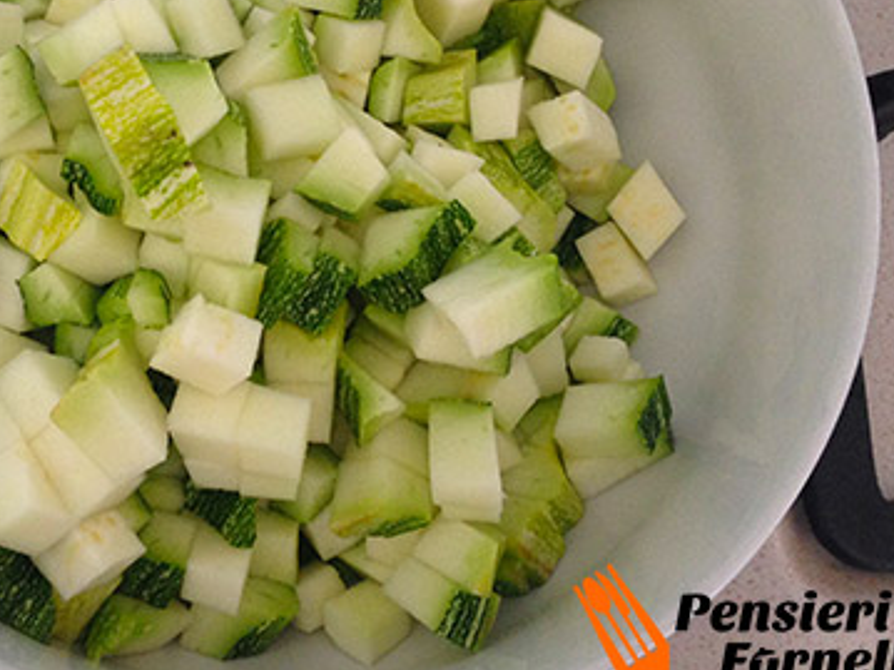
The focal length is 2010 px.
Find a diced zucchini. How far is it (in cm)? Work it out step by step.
Location: (143, 135)
Edge pixels: (103, 58), (180, 212)
Span in pixels = sqrt((180 - 103)**2 + (212 - 58)**2) = 172 px
Physical span ~ 3.3 cm
Distance from the camera = focal length * physical span / span in pixels = 2010 * 3.3 / 172 = 38.6 cm
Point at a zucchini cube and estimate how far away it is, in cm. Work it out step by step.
Location: (115, 414)
Edge pixels: (93, 357), (138, 476)
Span in pixels = sqrt((138 - 93)**2 + (476 - 357)**2) = 127 px
Physical span ~ 2.4 cm
Distance from the camera = focal length * physical span / span in pixels = 2010 * 2.4 / 127 = 38.0 cm
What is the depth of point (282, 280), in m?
0.392
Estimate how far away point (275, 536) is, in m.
0.401
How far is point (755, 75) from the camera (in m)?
0.422
